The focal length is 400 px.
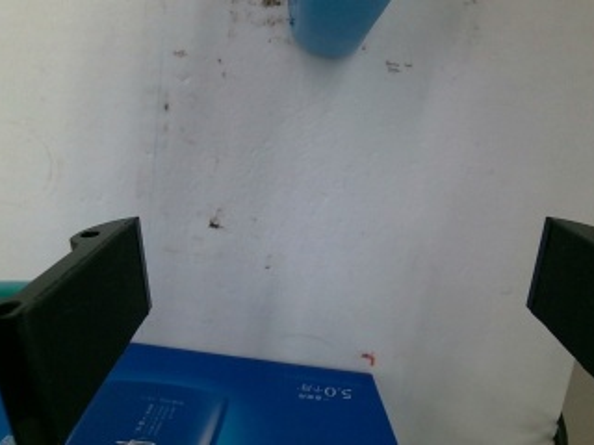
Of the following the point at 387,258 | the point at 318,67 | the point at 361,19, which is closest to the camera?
the point at 361,19

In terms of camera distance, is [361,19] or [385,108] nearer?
[361,19]

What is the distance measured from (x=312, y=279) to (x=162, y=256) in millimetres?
96

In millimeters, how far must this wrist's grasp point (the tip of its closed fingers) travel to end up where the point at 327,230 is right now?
143

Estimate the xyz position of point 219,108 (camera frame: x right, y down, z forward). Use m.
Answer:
(-0.046, -0.068, 0.241)

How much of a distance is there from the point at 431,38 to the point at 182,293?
0.723 ft

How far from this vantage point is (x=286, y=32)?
23.6 centimetres

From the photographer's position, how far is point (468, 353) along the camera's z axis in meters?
0.27

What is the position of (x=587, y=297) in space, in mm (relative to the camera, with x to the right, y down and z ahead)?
(60, 16, 82)

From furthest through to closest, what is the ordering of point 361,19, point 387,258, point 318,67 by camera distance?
1. point 387,258
2. point 318,67
3. point 361,19

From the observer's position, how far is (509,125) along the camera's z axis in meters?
0.25

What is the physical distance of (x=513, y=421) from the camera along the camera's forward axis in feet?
0.93

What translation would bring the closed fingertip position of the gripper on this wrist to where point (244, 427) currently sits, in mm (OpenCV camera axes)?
(-37, 94, 86)

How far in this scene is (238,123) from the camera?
0.24 m

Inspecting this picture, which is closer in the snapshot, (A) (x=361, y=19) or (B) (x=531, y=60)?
(A) (x=361, y=19)

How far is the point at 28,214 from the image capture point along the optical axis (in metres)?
0.25

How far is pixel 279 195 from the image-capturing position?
251 mm

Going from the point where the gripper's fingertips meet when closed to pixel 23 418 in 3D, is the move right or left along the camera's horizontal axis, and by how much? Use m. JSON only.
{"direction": "left", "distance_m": 0.051}

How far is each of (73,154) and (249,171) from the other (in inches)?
4.16

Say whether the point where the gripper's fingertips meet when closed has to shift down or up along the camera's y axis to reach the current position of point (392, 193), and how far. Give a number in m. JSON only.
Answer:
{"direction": "up", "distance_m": 0.026}

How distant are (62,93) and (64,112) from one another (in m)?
0.01

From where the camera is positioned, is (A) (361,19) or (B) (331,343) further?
(B) (331,343)

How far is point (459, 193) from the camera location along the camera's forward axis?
0.837ft

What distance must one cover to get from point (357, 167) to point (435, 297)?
0.10 m

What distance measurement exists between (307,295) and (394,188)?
0.09 meters

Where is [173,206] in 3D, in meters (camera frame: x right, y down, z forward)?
(-0.076, -0.010, 0.250)

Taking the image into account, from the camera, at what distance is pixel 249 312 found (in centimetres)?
26.2
